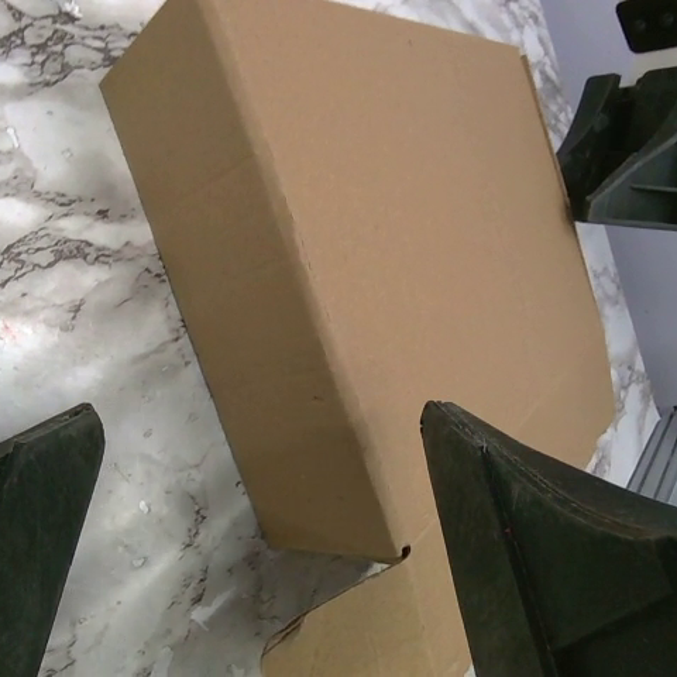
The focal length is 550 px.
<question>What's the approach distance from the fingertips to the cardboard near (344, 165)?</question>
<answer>3.3 inches</answer>
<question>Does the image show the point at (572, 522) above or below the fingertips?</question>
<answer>below</answer>
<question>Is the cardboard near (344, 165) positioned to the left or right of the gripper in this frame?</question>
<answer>right</answer>
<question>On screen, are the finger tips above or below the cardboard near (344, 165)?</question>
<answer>below</answer>
